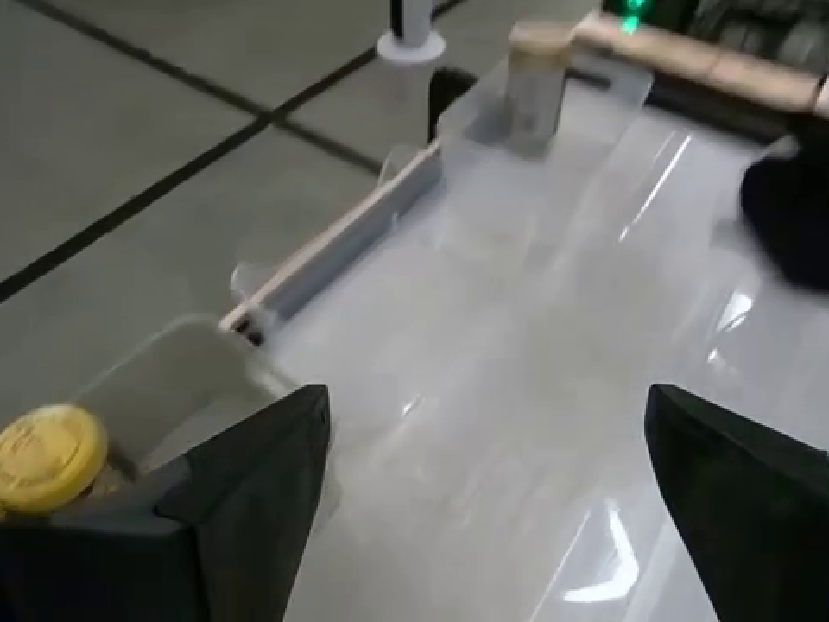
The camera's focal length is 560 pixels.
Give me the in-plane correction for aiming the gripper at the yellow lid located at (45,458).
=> Lining the jaws up with the yellow lid located at (45,458) requires a translation of 20 cm to the left and 9 cm down.
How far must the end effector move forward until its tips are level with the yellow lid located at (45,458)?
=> Counting only the direction the gripper points, the yellow lid located at (45,458) is ahead of the jaw tips by 12 cm.
